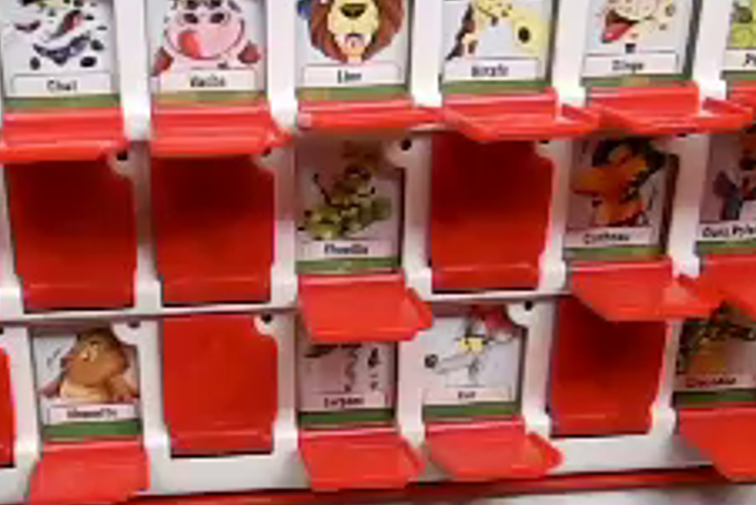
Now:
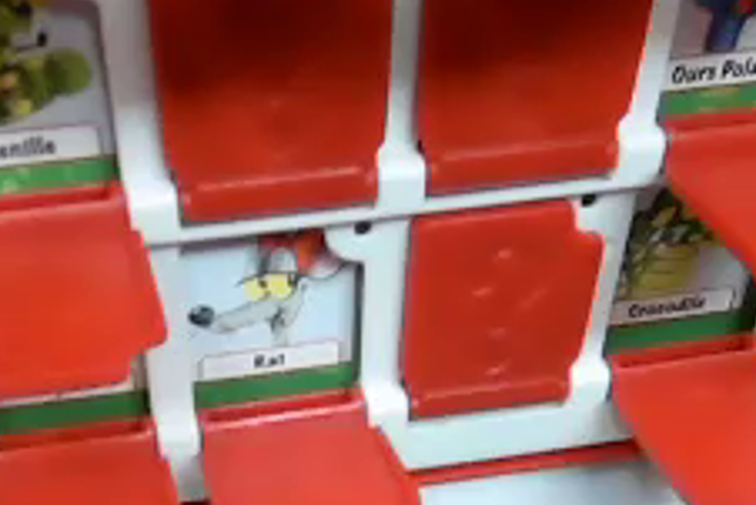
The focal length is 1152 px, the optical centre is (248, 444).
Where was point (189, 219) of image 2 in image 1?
[436, 287]
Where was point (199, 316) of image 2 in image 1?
[429, 360]
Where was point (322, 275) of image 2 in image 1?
[501, 339]
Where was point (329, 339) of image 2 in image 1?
[502, 383]
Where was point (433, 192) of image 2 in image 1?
[569, 282]
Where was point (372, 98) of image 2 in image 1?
[539, 226]
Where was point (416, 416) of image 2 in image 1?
[555, 433]
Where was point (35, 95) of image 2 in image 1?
[363, 220]
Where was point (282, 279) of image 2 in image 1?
[478, 340]
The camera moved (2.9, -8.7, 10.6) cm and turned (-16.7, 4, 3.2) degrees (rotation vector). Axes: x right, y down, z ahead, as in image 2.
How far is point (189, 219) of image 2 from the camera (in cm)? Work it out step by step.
Same point in image 1: (436, 287)
Lens distortion: small
With the camera's turn undone = (436, 287) rotated by (16.7, -4, -3.2) degrees = (347, -86)
Parallax in y = -86 - 219 = -305 px
Pixels from centre = -86 - 444 = -530 px
Depth = (focal length * move down - pixels from centre * move ahead) / parallax = (1152 * (-8.7) - (-530) * 10.6) / (-305) = (-10022.4 - (-5618)) / (-305) = -4404.4 / (-305) = 14.4 cm
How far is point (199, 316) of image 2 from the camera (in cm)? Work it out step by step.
Same point in image 1: (429, 360)
Lens distortion: small
With the camera's turn undone = (429, 360) rotated by (16.7, -4, -3.2) degrees = (341, -1)
Parallax in y = -1 - 316 = -317 px
Pixels from centre = -1 - 444 = -445 px
Depth = (focal length * move down - pixels from centre * move ahead) / parallax = (1152 * (-8.7) - (-445) * 10.6) / (-317) = (-10022.4 - (-4717)) / (-317) = -5305.4 / (-317) = 16.7 cm
